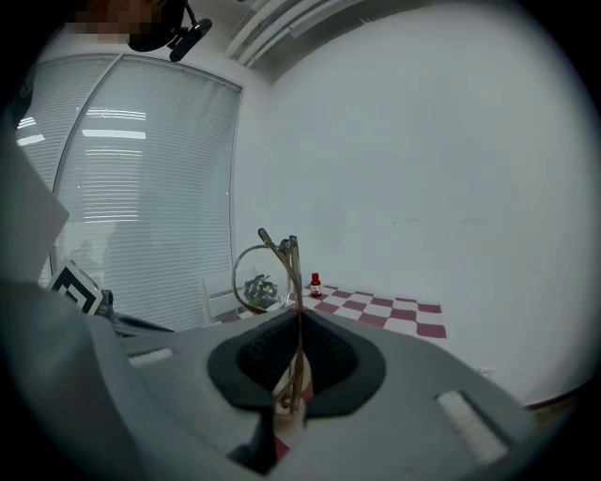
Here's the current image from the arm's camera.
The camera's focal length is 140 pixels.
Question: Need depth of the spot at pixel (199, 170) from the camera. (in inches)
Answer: roughly 27.1 inches

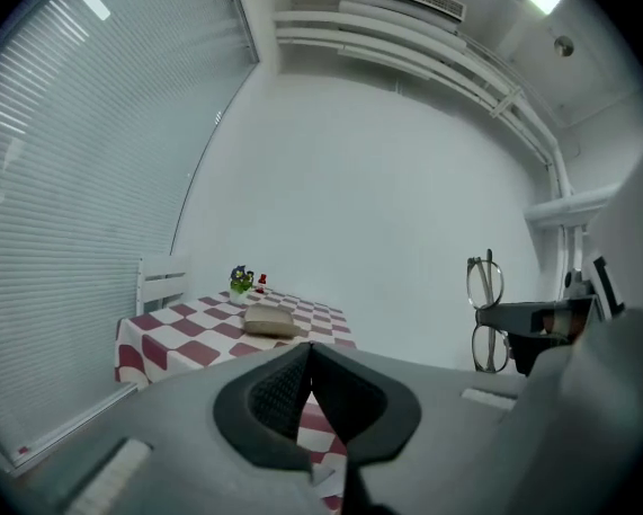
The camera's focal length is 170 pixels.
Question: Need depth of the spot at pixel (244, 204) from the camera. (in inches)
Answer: roughly 40.7 inches

